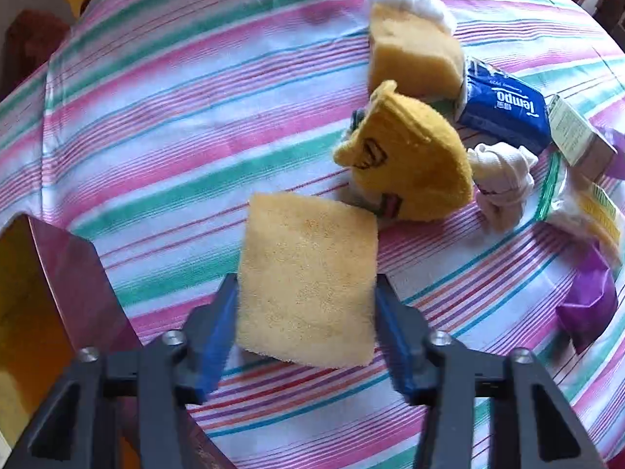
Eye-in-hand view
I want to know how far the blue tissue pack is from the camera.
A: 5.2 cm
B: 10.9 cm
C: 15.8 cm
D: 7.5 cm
C: 15.8 cm

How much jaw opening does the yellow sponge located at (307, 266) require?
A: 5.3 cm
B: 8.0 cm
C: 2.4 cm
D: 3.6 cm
A: 5.3 cm

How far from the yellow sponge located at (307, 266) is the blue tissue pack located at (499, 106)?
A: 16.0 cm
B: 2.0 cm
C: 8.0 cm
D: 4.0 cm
A: 16.0 cm

